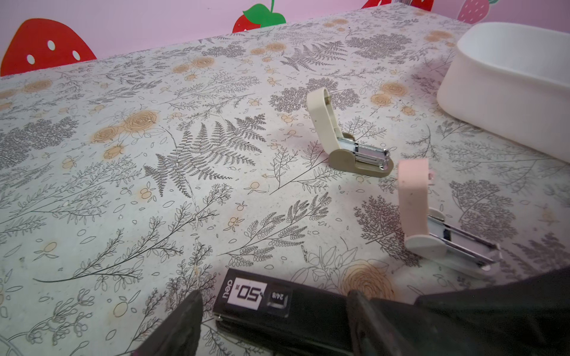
Tell me the distance between the point at (x=320, y=230) and the tiny beige stapler @ (x=354, y=150).
0.088 m.
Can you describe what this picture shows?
Dark gripper fingers are at a small black box on a plant-patterned tabletop, with two small open staplers and a white container nearby and strawberry pictures on the pink surface behind.
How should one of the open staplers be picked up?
Grip its base, not the raised arm
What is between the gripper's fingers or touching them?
A small black box with a white label
What's nearer the camera in this picture, the point at (x=124, y=132) or the point at (x=424, y=343)?
The point at (x=424, y=343).
Give the depth of the white tray @ (x=508, y=102) relative to the camera.
0.211 m.
